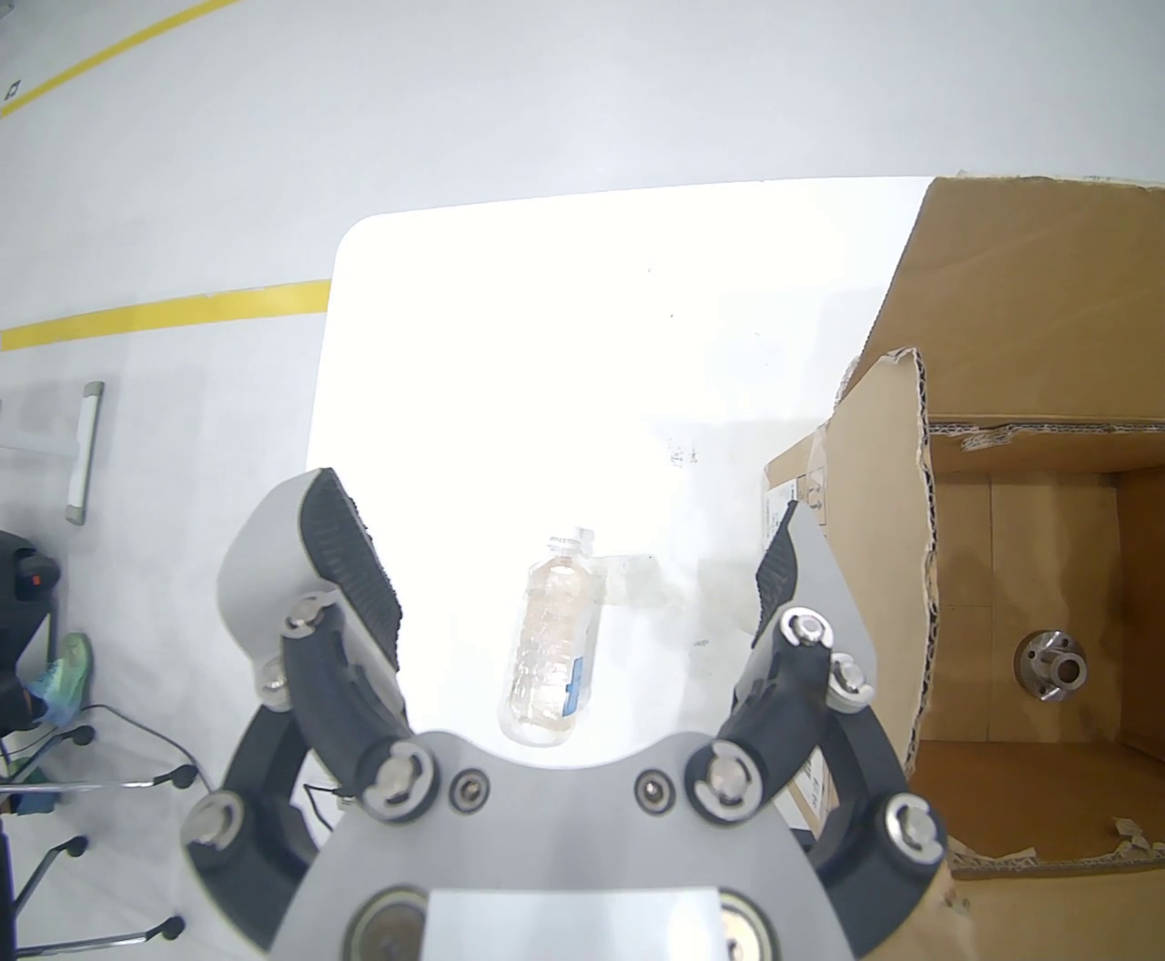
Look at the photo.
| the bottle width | 6.5 cm |
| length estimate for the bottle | 20.7 cm |
